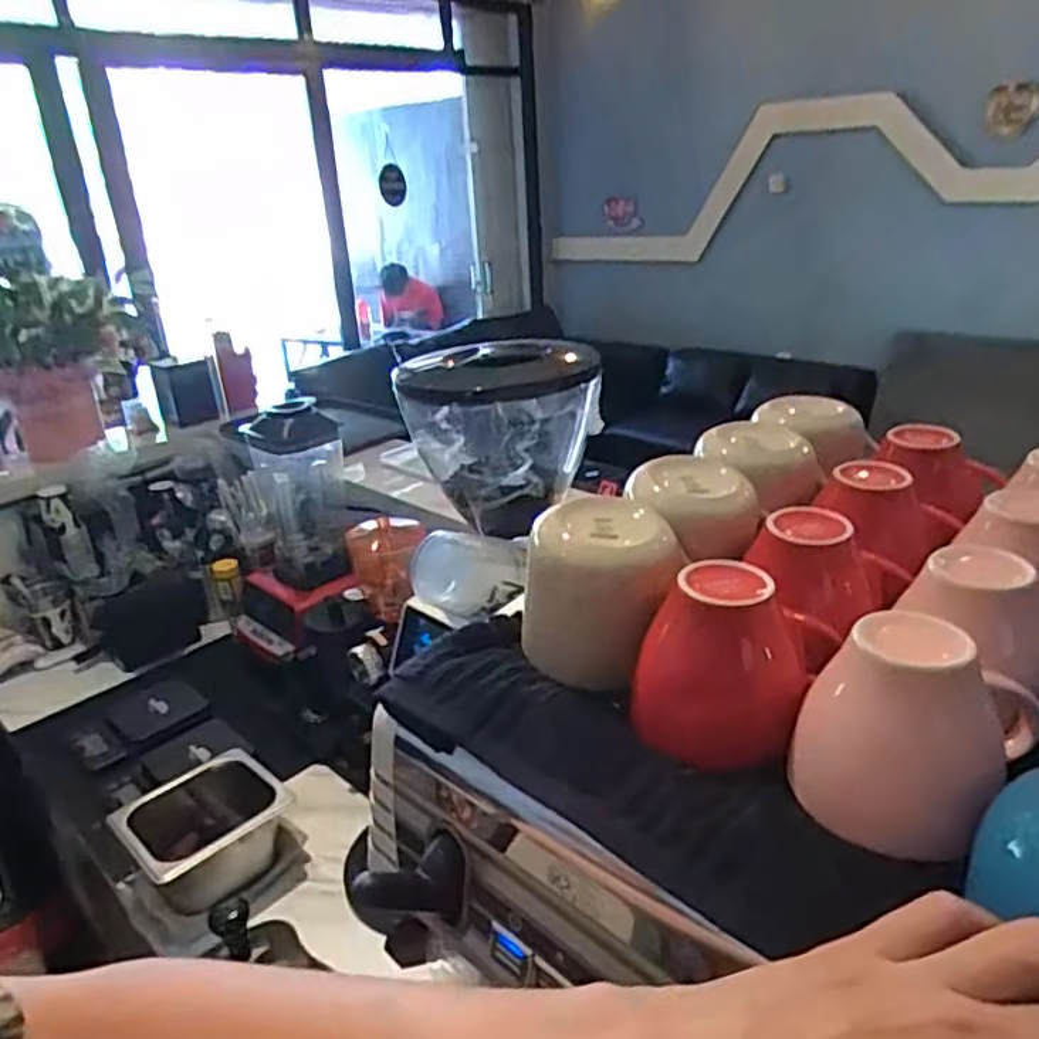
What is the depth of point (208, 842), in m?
0.936
